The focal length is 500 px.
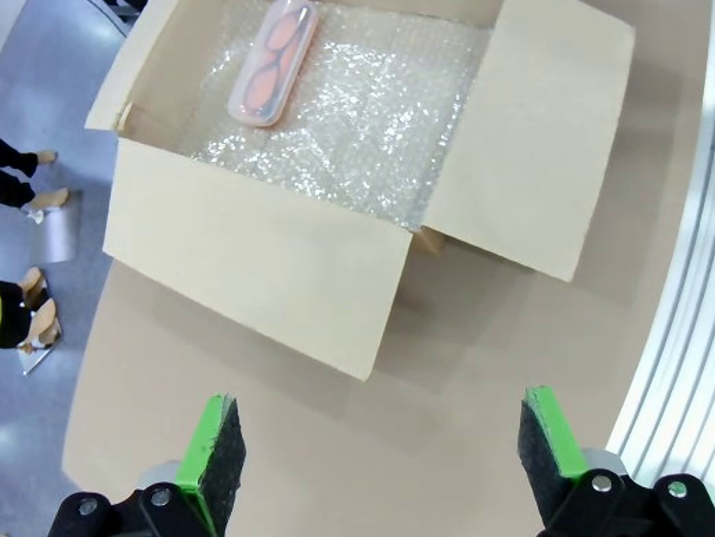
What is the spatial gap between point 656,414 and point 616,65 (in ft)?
1.279

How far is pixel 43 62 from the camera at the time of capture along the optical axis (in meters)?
2.232

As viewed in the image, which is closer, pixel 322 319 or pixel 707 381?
pixel 322 319

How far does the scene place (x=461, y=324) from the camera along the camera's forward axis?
0.450 m

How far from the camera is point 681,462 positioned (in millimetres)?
473

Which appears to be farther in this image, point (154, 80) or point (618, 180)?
point (154, 80)

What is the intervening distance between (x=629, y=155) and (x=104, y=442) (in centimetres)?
69.1

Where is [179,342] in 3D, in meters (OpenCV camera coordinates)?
(-0.205, 0.085, 0.548)

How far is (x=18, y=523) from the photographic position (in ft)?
5.783

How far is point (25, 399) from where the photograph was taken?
1824mm

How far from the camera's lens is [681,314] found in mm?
500

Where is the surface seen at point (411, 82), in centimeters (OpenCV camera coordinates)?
(5.4, -19.1, 48.8)

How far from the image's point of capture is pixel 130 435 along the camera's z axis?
0.555 meters

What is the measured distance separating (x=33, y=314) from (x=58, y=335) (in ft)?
0.450

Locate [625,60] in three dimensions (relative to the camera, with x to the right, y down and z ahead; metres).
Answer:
(0.225, -0.176, 0.356)

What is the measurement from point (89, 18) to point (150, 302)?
7.790 ft

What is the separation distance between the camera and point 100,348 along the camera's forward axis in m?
0.589

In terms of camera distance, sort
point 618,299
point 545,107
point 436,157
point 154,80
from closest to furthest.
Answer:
point 545,107 → point 618,299 → point 436,157 → point 154,80

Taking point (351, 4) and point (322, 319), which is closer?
point (322, 319)

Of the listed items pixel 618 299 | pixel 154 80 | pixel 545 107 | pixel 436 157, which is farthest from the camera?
pixel 154 80

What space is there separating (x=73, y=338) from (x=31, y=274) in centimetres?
34.1

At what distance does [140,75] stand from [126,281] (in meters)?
0.253

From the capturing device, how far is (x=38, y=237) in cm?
196.4
